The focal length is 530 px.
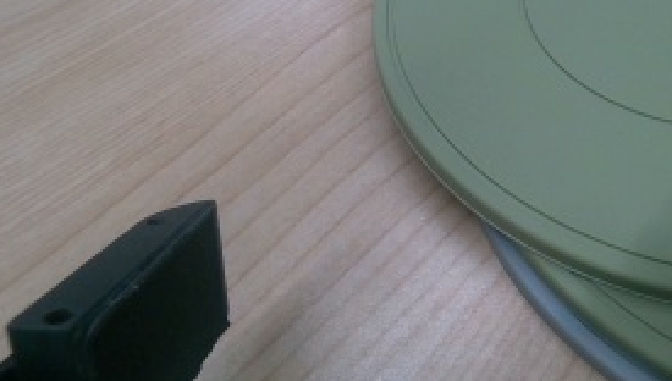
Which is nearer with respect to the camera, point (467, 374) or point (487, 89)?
point (467, 374)

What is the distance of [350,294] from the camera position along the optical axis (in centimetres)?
11.6

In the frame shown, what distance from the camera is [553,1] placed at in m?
0.135

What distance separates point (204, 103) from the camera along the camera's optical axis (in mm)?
153

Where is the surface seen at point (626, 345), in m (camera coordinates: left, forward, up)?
(-0.056, 0.095, -0.030)

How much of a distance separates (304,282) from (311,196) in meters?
0.022

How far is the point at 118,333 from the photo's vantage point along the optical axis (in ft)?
0.215

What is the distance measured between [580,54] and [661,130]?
0.091 feet

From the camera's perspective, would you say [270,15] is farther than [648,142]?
Yes

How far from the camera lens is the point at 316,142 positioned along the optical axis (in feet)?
0.457

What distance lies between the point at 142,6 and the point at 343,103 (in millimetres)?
81

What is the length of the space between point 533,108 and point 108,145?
110mm

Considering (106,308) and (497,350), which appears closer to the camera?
(106,308)

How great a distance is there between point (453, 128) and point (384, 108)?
0.027 m

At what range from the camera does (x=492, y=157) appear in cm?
11.4

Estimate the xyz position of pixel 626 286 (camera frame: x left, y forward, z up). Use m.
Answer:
(-0.057, 0.098, -0.019)

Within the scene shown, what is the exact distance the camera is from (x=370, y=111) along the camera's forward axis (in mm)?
142

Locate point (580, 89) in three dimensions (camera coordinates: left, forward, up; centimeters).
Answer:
(-5.8, 12.0, 2.4)

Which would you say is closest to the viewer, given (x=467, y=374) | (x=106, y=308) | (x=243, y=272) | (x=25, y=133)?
(x=106, y=308)

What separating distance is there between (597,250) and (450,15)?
7.2cm

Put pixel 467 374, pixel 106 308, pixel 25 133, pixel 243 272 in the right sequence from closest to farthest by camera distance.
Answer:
pixel 106 308, pixel 467 374, pixel 243 272, pixel 25 133

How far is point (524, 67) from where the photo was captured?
0.412 feet

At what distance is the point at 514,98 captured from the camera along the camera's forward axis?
0.398ft
